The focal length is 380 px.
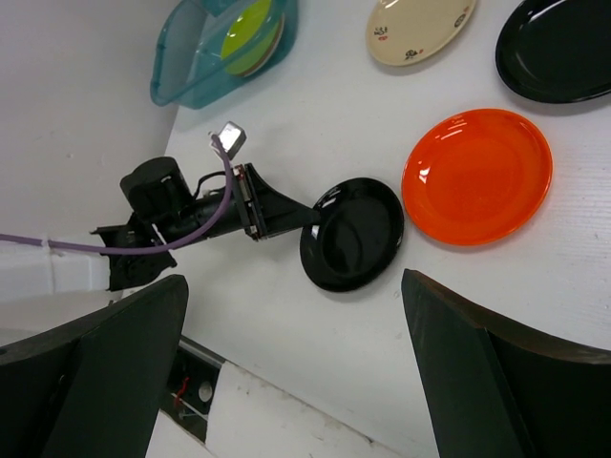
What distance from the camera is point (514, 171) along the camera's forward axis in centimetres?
37.8

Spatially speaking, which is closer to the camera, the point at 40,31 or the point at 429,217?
the point at 429,217

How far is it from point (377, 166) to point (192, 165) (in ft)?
1.42

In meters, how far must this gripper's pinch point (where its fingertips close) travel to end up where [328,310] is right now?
0.34

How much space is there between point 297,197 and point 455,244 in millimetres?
249

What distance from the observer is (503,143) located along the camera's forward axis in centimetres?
39.0

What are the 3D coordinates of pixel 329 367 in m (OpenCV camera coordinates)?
(0.028, 0.167, 0.462)

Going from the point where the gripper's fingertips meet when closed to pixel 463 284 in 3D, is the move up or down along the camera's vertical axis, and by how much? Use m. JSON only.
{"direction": "down", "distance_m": 0.036}

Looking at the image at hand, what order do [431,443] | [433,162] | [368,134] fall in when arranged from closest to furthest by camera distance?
[431,443], [433,162], [368,134]

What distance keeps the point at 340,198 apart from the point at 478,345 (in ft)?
1.40

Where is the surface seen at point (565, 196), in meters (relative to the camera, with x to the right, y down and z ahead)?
(0.242, -0.033, 0.349)

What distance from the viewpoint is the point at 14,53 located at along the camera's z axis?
0.66m

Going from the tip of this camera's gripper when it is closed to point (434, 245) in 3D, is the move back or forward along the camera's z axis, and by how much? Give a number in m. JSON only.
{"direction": "forward", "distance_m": 0.267}

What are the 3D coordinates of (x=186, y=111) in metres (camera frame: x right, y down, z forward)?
(-0.269, -0.269, 0.837)

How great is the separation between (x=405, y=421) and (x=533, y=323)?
16.3 cm

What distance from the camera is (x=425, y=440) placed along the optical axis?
1.232 feet

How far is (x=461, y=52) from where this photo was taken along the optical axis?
449 mm

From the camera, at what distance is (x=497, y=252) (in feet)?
1.23

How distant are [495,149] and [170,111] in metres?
0.75

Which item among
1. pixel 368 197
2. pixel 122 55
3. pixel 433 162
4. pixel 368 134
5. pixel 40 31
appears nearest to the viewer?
pixel 433 162

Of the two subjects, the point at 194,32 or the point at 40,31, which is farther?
the point at 194,32

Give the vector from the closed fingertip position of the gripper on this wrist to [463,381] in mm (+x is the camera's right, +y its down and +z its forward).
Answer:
(43, 17, -58)

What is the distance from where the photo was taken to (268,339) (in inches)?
21.00

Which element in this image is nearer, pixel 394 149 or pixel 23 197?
pixel 394 149

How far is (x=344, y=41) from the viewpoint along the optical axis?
577mm

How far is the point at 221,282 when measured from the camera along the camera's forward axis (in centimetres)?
62.6

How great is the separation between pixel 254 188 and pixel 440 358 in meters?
0.41
